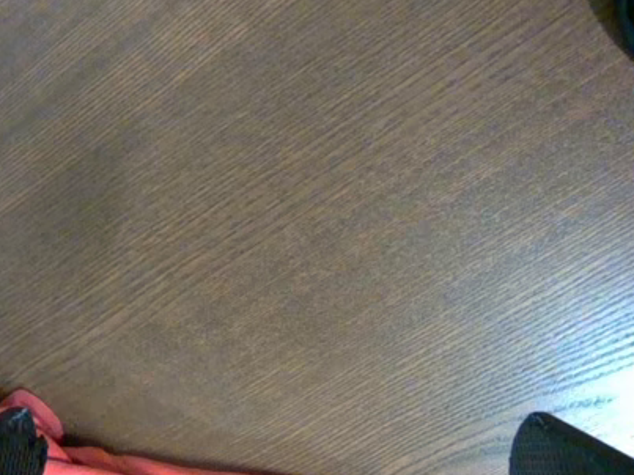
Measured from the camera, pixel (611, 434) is 0.278m away.
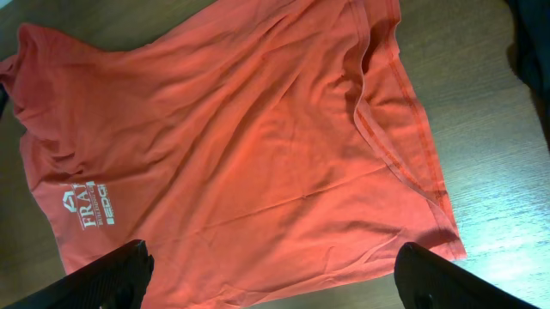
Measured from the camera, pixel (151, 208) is 0.455m away.
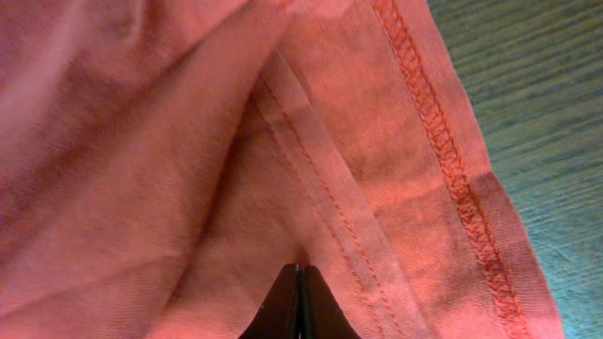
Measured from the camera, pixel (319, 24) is 0.090m away.
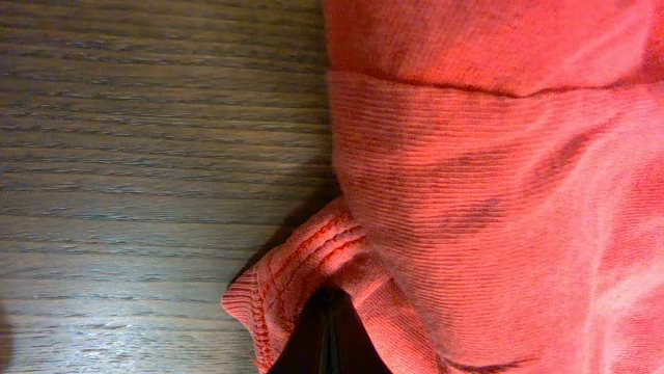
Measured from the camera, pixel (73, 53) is 0.073m away.
